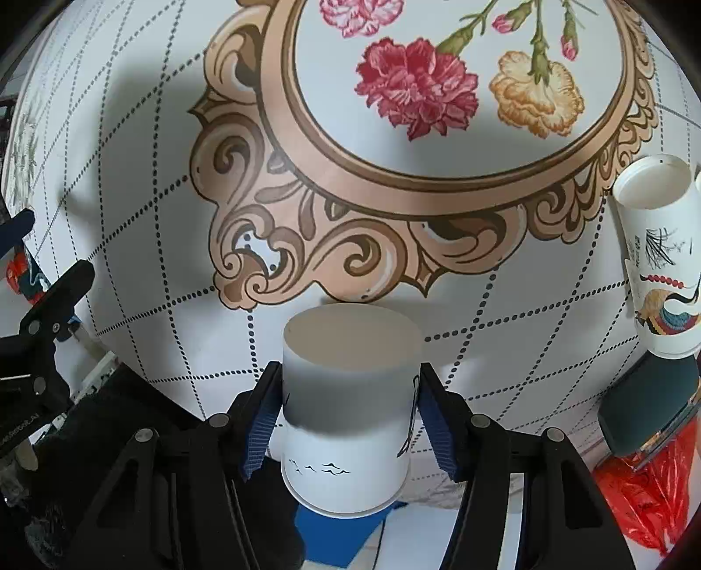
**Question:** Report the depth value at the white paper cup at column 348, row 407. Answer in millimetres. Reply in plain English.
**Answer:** The camera is 85 mm from the white paper cup at column 348, row 407.

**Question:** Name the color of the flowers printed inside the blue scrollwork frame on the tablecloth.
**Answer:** The scrollwork frame is brown, not blue, and the flowers inside it are pink, red and yellow-orange.

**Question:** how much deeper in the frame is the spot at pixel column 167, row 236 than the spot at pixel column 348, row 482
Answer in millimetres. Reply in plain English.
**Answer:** Estimated 37 mm.

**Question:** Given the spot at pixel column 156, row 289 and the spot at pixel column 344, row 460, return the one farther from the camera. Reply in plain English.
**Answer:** Probably the spot at pixel column 156, row 289.

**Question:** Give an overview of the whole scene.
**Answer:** A wrist-style camera looks down at a table covered by a white cloth with dotted grid lines and a brown scrollwork frame around pink and yellow flowers. A black gripper with blue pads has a white cup between its fingers, and a second white cup with a colorful printed design is at the right. Near the lower right are a dark teal object and some red plastic, and part of another black mechanical arm or gripper shows at the left.

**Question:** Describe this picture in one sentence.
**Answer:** A black two-fingered gripper holds a white cup over a table covered with a floral, ornate-patterned tablecloth, with another white cup off to the right.

